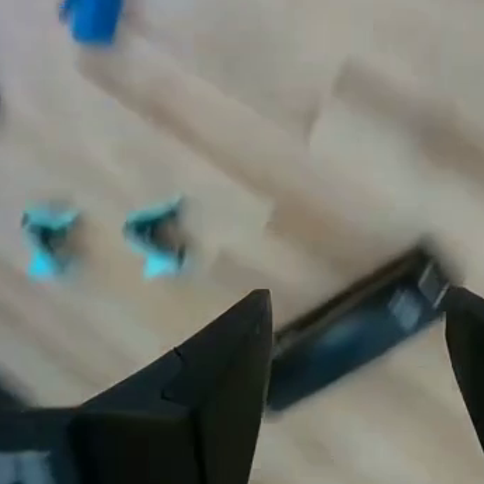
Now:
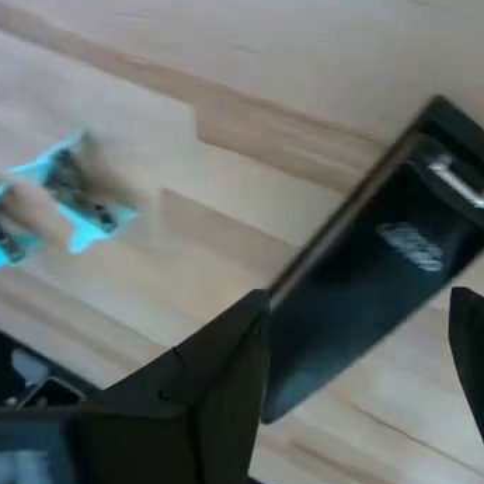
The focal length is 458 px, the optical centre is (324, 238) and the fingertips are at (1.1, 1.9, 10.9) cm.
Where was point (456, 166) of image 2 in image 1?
[432, 276]
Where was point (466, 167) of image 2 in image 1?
[437, 274]
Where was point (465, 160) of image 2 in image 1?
[436, 273]
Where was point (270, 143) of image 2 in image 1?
[313, 238]
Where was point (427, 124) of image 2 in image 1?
[419, 248]
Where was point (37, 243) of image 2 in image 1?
[76, 267]
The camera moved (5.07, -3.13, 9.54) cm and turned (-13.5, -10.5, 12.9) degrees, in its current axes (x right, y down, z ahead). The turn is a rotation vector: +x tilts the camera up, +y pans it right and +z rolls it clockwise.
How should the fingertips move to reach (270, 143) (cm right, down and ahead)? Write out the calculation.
Same point in image 1: (313, 238)
Lens distortion: small
Without the rotation = (313, 238) rotated by (13.5, 10.5, -12.9) degrees = (386, 121)
Shift in x = 386 - 270 = 116 px
Pixels from centre = 386 - 324 = 62 px
Depth = (focal length * move right - pixels from centre * move ahead) / shift = (458 * 5.07 - 62 * 9.54) / 116 = (2322.06 - 591.48) / 116 = 1730.58 / 116 = 14.9 cm
Right of the camera = (x - centre x) * depth / focal length = (270 - 324) * 14.9 / 458 = -1.8 cm
Down from the camera = (y - centre y) * depth / focal length = (143 - 238) * 14.9 / 458 = -3.1 cm
From the fingertips = (right, down, depth) - fingertips = (-1.8, -3.1, 14.9) - (1.1, 1.9, 10.9) = (-2.9, -5.0, 4.0) cm
Between the fingers? no
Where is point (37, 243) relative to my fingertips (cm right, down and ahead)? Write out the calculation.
Same point in image 1: (76, 267)
Lens distortion: small
Without the rotation = (76, 267) rotated by (13.5, 10.5, -12.9) degrees = (175, 203)
Shift in x = 175 - 37 = 138 px
Pixels from centre = 175 - 324 = -149 px
Depth = (focal length * move right - pixels from centre * move ahead) / shift = (458 * 5.07 - (-149) * 9.54) / 138 = (2322.06 - (-1421.46)) / 138 = 3743.52 / 138 = 27.1 cm
Right of the camera: about -17.2 cm
Down from the camera: about 0.3 cm
From the fingertips = (right, down, depth) - fingertips = (-17.2, 0.3, 27.1) - (1.1, 1.9, 10.9) = (-18.3, -1.6, 16.2) cm
Between the fingers? no
